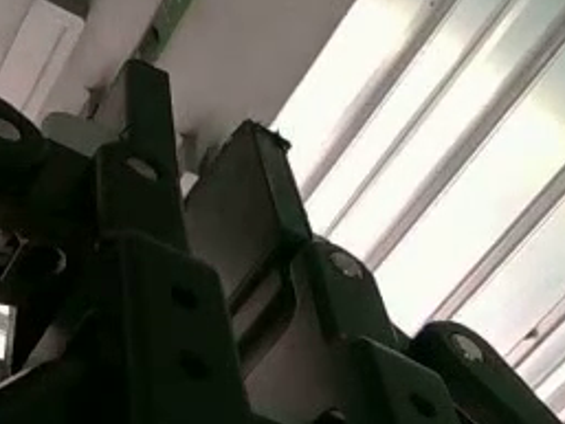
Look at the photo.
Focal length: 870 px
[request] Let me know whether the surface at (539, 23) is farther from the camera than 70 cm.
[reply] No.
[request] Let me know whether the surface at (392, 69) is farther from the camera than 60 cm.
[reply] No.
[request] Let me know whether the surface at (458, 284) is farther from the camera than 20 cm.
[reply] Yes.
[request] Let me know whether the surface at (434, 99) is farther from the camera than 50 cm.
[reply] No.
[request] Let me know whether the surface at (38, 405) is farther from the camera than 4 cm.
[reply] Yes.
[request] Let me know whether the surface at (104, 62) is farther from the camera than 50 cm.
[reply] No.
